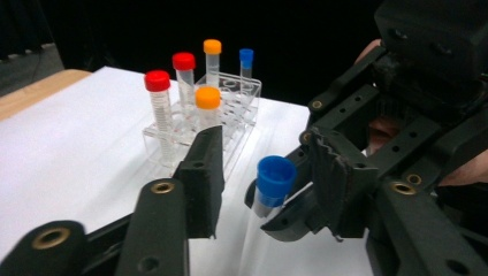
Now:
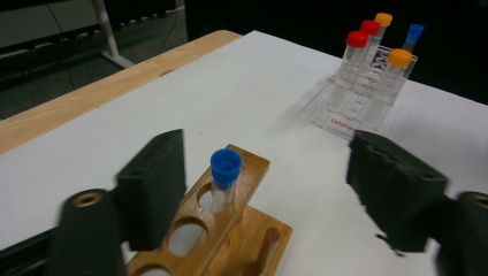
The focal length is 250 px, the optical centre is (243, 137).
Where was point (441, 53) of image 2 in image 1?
[312, 62]
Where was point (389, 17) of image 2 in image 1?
[218, 44]
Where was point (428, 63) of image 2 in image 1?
[305, 72]
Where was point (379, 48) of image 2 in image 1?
[221, 76]
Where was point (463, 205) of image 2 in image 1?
on the gripper
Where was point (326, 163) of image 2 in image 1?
hidden
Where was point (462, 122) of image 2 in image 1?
hidden
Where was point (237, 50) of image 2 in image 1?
[75, 95]
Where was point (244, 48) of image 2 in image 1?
[85, 92]
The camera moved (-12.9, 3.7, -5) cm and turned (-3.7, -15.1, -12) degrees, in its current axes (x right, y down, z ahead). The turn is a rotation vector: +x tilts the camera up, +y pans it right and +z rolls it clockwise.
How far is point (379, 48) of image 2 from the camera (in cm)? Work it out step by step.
Same point in image 1: (221, 76)
Lens distortion: small
Corrected for the turn = (221, 76) rotated by (3.7, 15.1, 12) degrees = (303, 61)
Disparity in x = 303 - 379 = -76 px
Pixels from centre = 303 - 243 = 60 px
Depth = (focal length * move right - pixels from centre * move ahead) / disparity = (250 * (-12.9) - 60 * (-5)) / (-76) = (-3225 - (-300)) / (-76) = -2925 / (-76) = 38.5 cm
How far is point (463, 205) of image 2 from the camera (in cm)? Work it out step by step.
Same point in image 1: it moves with the camera, so can't triangulate
Depth ≈ 6.2 cm
